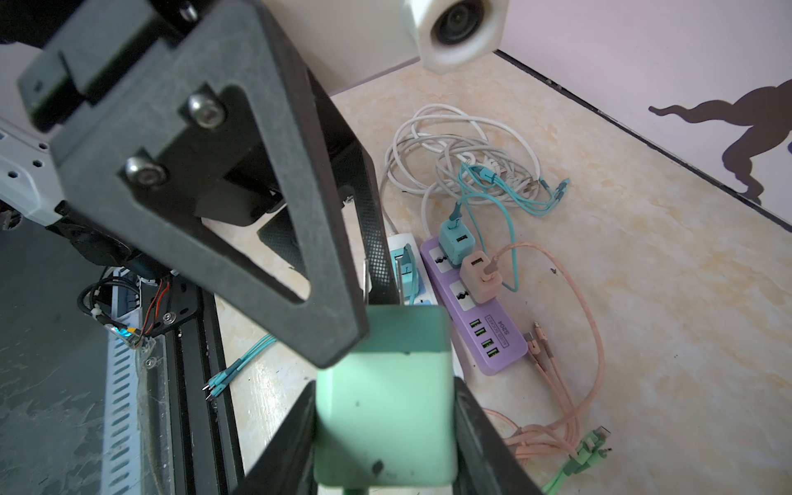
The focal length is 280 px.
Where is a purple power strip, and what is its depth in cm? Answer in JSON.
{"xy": [479, 317], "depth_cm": 30.6}
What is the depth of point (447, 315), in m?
0.086
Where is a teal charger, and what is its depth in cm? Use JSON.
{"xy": [456, 244], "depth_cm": 30.7}
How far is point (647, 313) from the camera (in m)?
0.322
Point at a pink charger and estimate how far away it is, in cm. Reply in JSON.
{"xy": [479, 274], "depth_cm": 28.4}
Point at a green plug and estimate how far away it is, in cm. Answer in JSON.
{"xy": [384, 394], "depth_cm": 7.8}
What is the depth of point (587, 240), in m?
0.378
